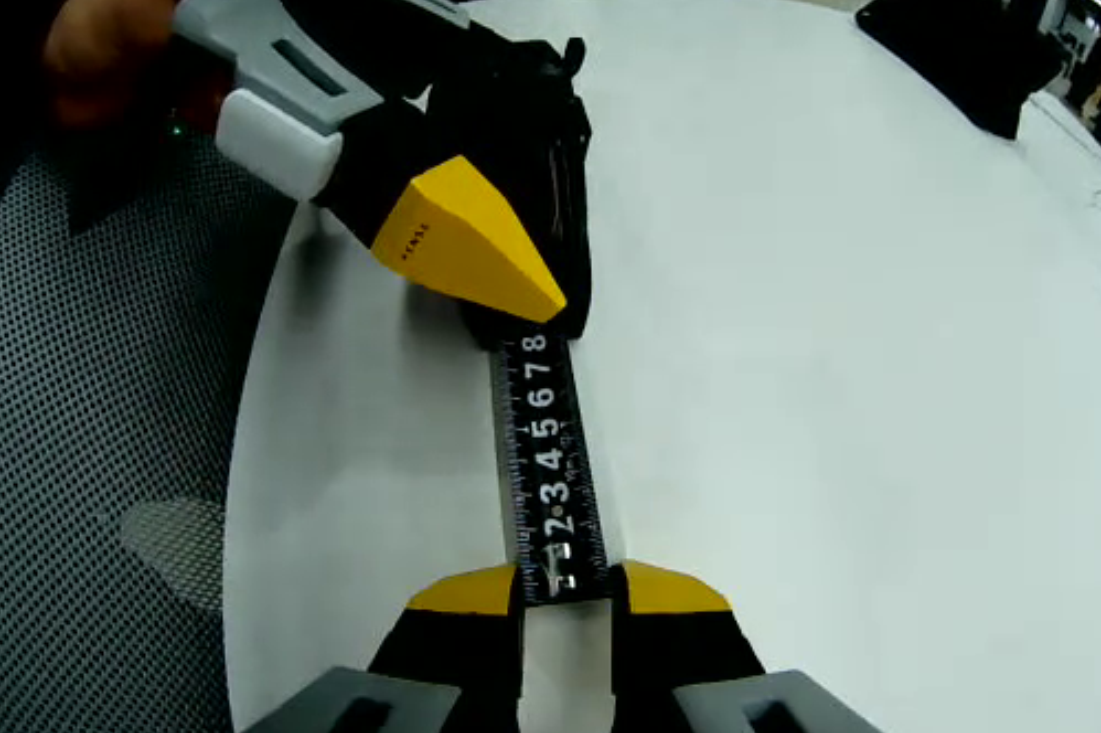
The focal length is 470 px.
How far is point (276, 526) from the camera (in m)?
0.129
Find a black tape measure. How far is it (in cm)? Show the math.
Location: (543, 451)
Endpoints: (506, 477), (588, 462)
Span in the image = sqrt((588 - 506)**2 + (477 - 462)**2) = 83 px
Physical span ~ 2.4 cm
Distance = focal length * physical span / span in the image = 470 * 2.4 / 83 = 13.6 cm
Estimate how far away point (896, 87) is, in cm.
26.0
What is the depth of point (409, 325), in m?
0.168
